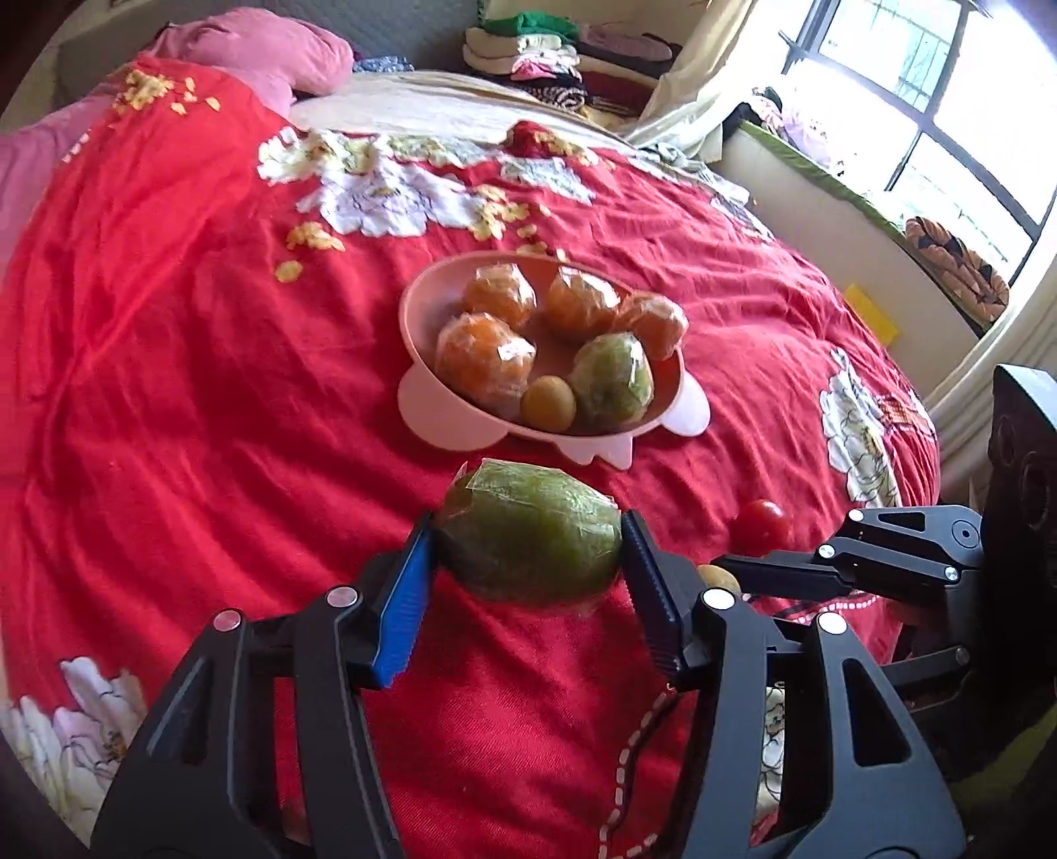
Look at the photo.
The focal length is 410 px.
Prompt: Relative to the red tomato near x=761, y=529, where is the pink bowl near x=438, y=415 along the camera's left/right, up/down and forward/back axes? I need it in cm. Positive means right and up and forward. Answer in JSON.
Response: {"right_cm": -14.7, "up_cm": 5.4, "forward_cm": -1.1}

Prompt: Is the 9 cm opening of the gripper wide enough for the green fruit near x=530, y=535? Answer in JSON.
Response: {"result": true}

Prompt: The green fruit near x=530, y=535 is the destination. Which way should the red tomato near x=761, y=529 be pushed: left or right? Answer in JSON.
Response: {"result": "left"}

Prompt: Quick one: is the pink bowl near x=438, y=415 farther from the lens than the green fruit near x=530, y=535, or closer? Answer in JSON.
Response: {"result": "farther"}

